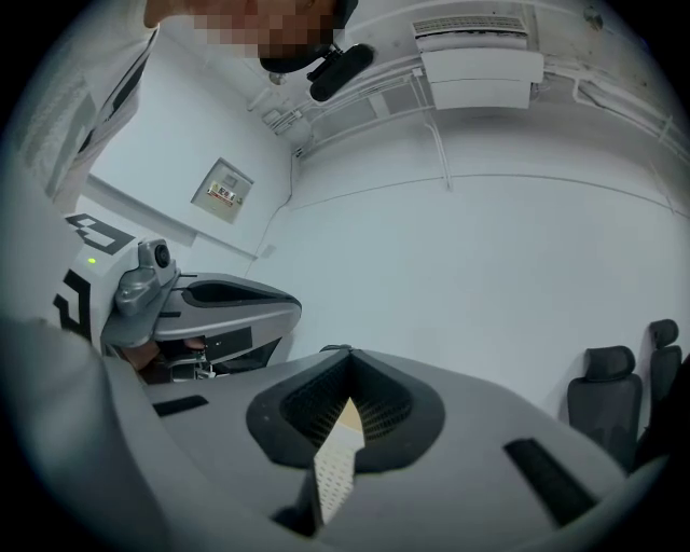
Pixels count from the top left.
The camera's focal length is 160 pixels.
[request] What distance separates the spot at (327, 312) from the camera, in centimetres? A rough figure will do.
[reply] About 111 cm from the camera.
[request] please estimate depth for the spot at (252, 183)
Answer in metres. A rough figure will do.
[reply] It's about 1.52 m away.
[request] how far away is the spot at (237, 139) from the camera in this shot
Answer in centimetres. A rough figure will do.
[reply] The depth is 127 cm.
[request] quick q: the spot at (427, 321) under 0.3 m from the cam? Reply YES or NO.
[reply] NO
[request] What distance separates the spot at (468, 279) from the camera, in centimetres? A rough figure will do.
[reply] Depth: 73 cm.
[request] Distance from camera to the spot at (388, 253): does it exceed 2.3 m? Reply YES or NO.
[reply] NO
